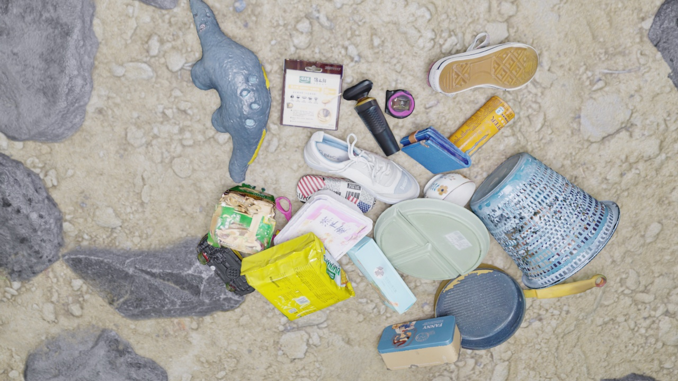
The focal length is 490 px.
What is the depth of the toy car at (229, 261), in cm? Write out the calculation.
Edges: (201, 239), (254, 291)
Physical span parallel to the image plane: about 15.6 cm
Span in pixels = sqrt((254 - 201)^2 + (291 - 239)^2) = 74 px
Distance = focal length * physical span / span in pixels = 490 * 15.6 / 74 = 103.3 cm
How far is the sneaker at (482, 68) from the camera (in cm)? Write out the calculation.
Edges: (429, 68), (538, 58)
Physical span parallel to the image plane: about 20.4 cm
Span in pixels = sqrt((538 - 429)^2 + (68 - 58)^2) = 109 px
Distance = focal length * physical span / span in pixels = 490 * 20.4 / 109 = 91.7 cm
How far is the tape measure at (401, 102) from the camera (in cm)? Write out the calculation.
Edges: (385, 104), (414, 104)
Physical span parallel to the image plane: about 5.7 cm
Span in pixels = 414 - 385 = 29 px
Distance = focal length * physical span / span in pixels = 490 * 5.7 / 29 = 96.3 cm
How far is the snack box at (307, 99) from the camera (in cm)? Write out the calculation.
Edges: (314, 61), (307, 127)
Physical span parallel to the image plane: about 12.7 cm
Span in pixels = sqrt((314 - 307)^2 + (127 - 61)^2) = 66 px
Distance = focal length * physical span / span in pixels = 490 * 12.7 / 66 = 94.3 cm
